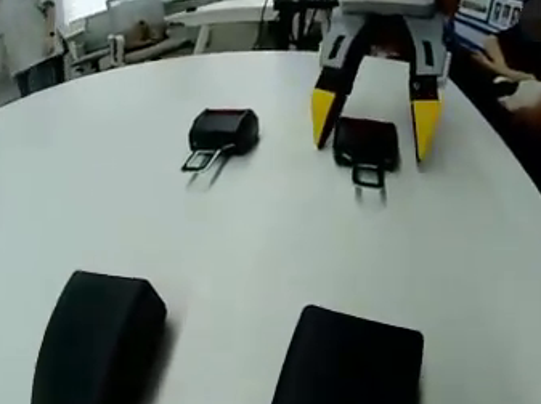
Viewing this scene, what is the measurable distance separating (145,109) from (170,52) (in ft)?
7.709

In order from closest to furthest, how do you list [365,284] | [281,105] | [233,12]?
[365,284] < [281,105] < [233,12]

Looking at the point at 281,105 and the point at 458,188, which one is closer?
the point at 458,188

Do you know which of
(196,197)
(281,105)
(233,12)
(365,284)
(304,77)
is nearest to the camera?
(365,284)

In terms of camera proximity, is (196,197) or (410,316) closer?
(410,316)

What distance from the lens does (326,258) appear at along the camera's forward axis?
0.190 meters

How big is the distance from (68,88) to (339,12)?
0.603 metres

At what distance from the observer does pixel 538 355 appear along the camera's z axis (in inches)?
4.96

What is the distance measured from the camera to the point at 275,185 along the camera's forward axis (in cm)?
25.1

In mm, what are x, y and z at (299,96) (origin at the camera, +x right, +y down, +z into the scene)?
(31, -129, 401)

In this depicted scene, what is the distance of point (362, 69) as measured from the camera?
510mm

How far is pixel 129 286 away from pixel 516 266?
8.93 inches

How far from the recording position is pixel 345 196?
23.7 centimetres

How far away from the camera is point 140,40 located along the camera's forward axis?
2.436m

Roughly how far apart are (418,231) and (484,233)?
0.052 meters

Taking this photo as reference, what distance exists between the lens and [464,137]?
32.6cm

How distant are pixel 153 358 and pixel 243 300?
0.181 ft

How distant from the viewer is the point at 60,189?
0.917 feet

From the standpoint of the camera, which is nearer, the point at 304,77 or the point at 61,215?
the point at 61,215

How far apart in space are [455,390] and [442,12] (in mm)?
285

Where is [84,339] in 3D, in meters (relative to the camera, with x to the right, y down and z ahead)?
(-0.084, 0.053, 0.125)

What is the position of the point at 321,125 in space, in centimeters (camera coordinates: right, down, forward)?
(4.0, -6.3, 27.3)

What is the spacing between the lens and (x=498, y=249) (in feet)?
0.624
